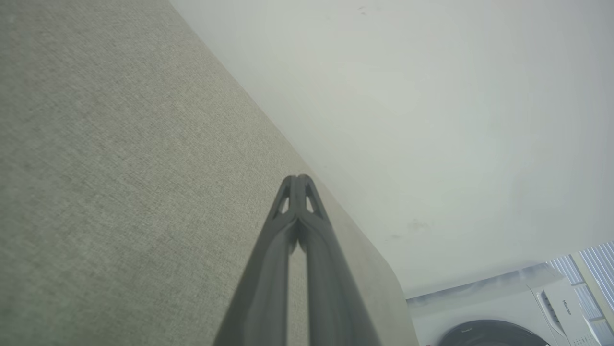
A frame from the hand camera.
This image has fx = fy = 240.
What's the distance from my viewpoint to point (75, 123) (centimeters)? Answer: roughly 15.4 cm
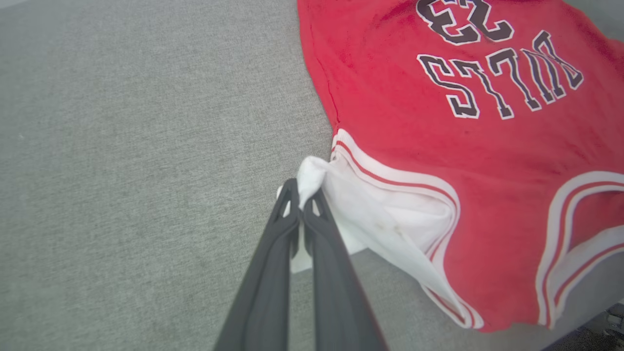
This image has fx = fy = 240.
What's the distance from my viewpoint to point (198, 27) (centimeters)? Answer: roughly 22.7 cm
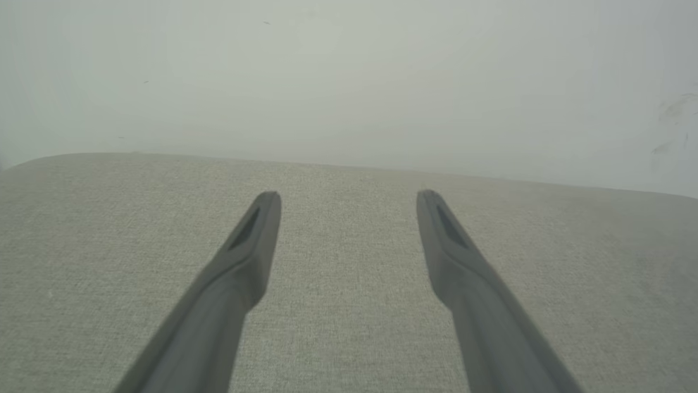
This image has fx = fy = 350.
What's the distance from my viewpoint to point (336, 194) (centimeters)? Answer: roughly 40.6 cm
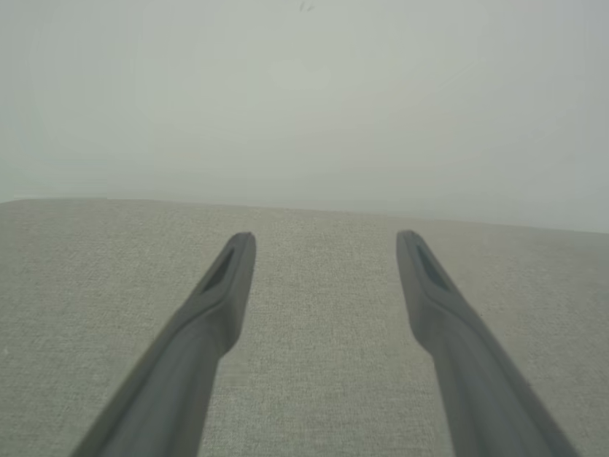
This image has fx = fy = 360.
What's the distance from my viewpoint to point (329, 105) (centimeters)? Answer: roughly 60.6 cm
